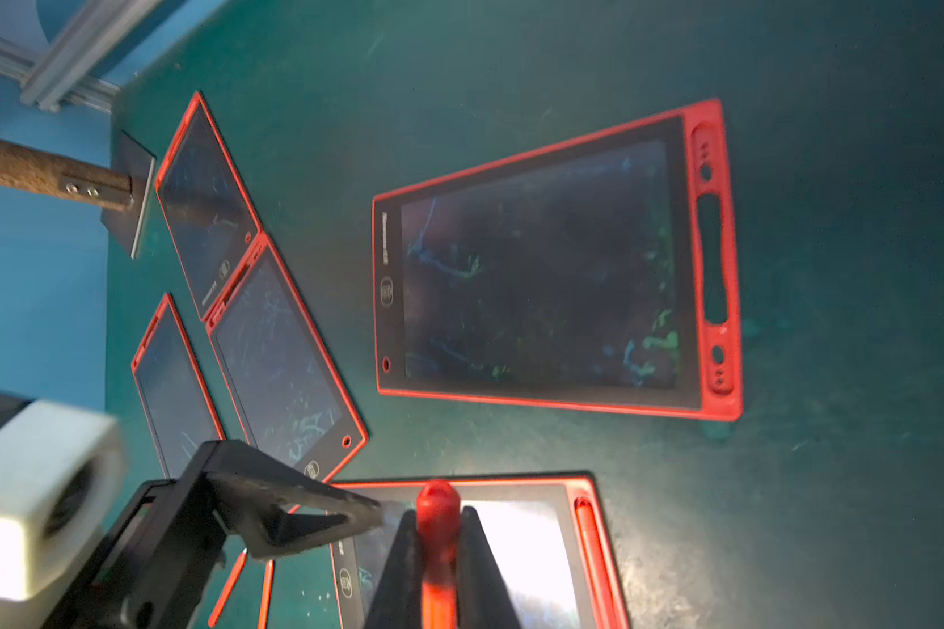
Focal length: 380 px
Operator: Distance, please: fingertips to the writing tablet. Report lengths in metres.
Robot: 0.168 meters.
Operator: How long is a straight line from the fingertips to the red stylus in metres?
Robot: Distance is 0.006 meters.
